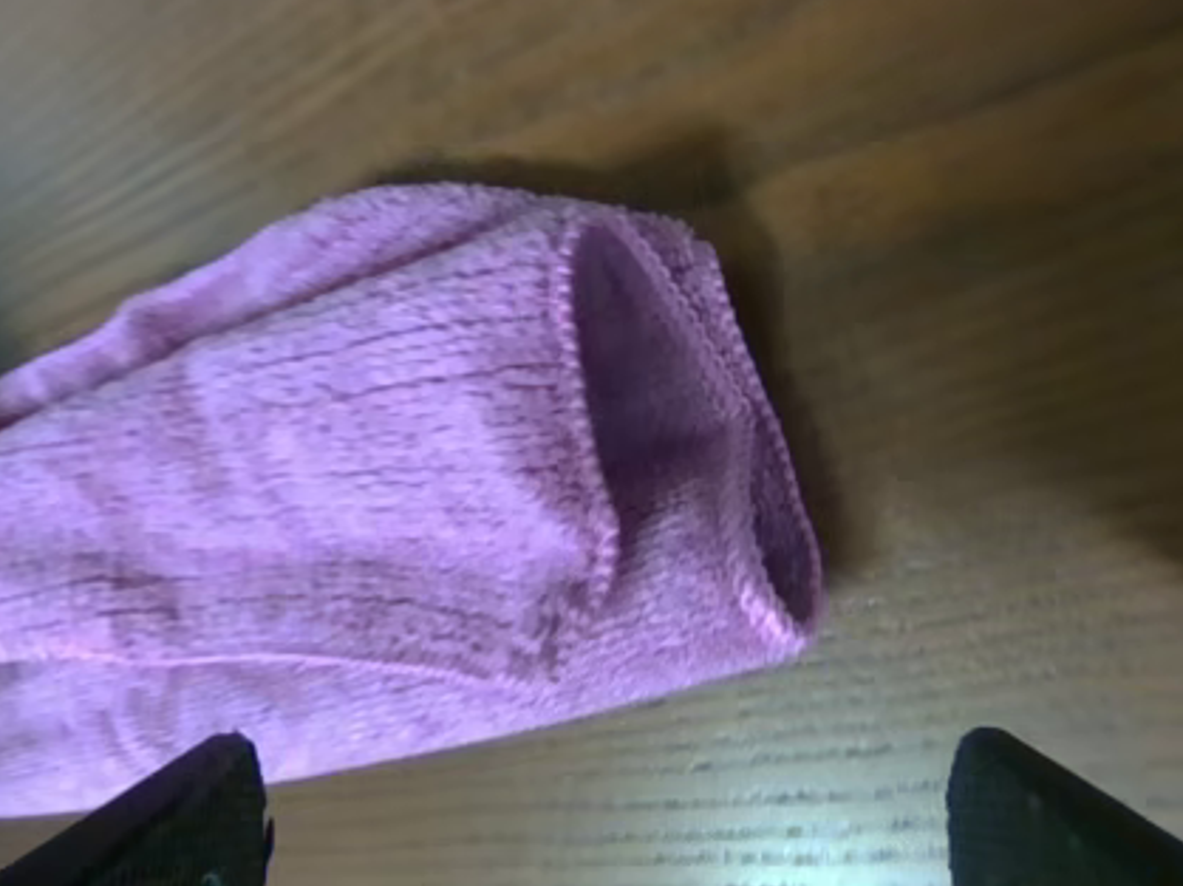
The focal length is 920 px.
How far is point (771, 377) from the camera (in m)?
0.155
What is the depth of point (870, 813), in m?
0.148
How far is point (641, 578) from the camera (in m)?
0.138
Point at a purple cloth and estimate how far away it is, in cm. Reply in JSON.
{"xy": [366, 516], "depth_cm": 17.6}
